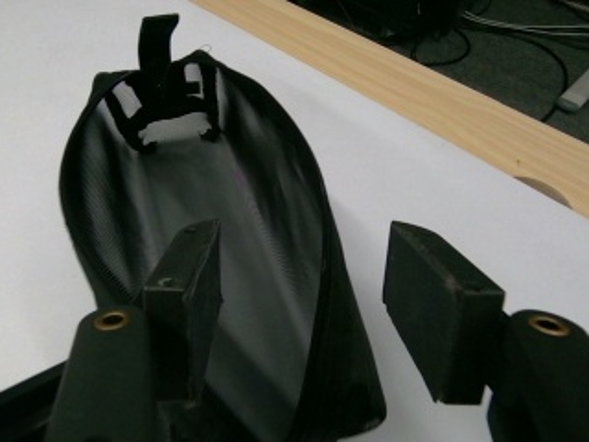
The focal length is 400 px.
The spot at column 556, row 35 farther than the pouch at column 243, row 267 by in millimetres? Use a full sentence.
Subtracting the depth of the pouch at column 243, row 267 from that of the spot at column 556, row 35 gives 1375 mm.
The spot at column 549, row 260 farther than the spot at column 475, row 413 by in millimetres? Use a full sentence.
Subtracting the depth of the spot at column 475, row 413 from that of the spot at column 549, row 260 gives 47 mm.
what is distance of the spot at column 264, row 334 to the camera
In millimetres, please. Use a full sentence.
From the viewpoint of this photo, the spot at column 264, row 334 is 187 mm away.
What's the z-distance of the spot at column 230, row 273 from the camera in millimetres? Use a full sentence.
From where the picture was taken, the spot at column 230, row 273 is about 204 mm away.
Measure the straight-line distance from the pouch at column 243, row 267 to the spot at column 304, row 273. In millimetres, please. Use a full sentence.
Going straight from the pouch at column 243, row 267 to the spot at column 304, row 273 covers 32 mm.
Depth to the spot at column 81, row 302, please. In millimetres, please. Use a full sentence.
Seen from the camera, the spot at column 81, row 302 lies at a depth of 190 mm.
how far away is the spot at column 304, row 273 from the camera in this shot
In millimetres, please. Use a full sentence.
The z-distance from the camera to the spot at column 304, row 273 is 198 mm.
